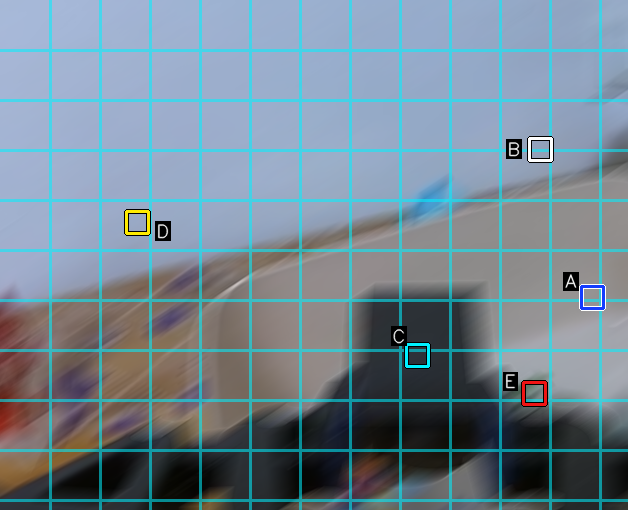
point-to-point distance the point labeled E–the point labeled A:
8.7 cm
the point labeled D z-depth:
54.0 cm
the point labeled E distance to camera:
33.1 cm
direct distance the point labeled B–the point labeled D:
40.9 cm
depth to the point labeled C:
13.7 cm
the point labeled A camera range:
36.3 cm
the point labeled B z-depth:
55.1 cm
